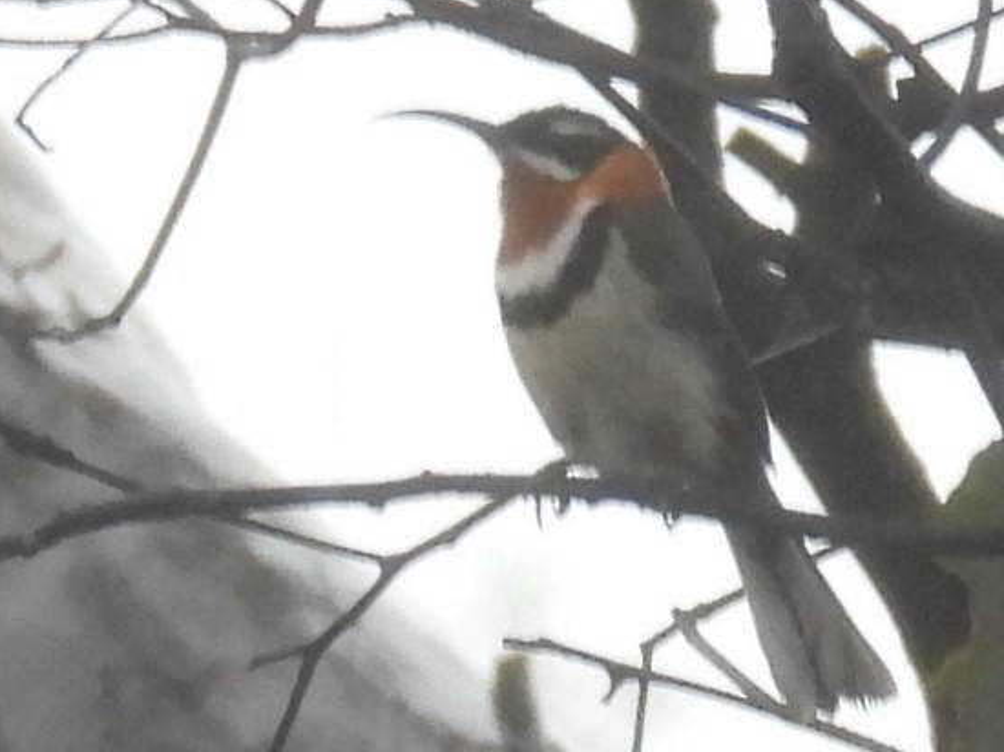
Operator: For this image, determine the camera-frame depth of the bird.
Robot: 52.5cm.
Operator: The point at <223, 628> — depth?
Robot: 43.2cm.
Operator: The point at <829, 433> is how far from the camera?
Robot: 46.3cm.
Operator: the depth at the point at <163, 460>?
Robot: 45.5cm.
